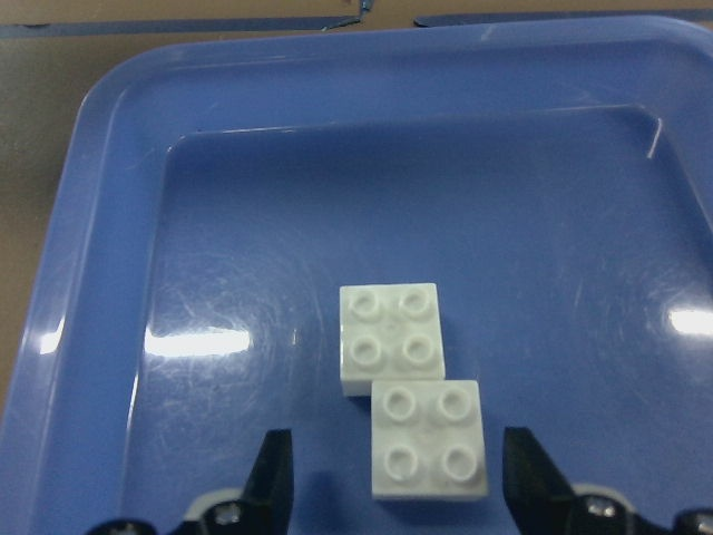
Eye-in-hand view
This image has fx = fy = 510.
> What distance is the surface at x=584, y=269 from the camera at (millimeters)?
Roughly 193 mm from the viewpoint.
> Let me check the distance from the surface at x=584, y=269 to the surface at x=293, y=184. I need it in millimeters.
Approximately 120 mm.
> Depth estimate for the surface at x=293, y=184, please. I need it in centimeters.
It's about 21.6 cm away.
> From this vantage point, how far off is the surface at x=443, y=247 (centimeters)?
It's about 20.0 cm away.
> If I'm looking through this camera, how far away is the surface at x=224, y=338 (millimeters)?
About 184 mm from the camera.
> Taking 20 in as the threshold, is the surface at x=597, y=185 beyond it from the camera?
no
